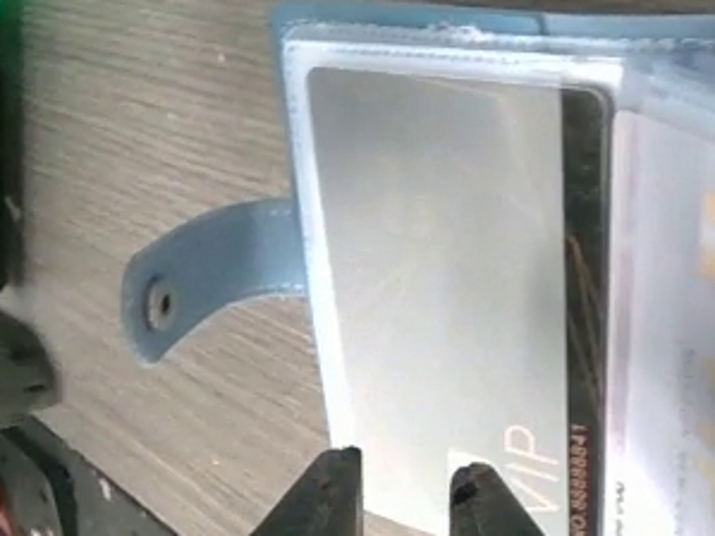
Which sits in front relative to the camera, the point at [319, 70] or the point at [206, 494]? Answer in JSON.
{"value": "point at [319, 70]"}
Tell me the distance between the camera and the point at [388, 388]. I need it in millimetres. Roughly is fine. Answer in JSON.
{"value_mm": 189}
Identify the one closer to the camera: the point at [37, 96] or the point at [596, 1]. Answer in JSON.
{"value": "point at [596, 1]"}
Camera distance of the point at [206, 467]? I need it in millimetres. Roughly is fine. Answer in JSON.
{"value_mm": 323}
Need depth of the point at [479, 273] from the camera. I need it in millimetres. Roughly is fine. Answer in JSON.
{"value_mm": 164}
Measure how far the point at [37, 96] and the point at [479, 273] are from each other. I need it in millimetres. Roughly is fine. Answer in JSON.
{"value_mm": 212}
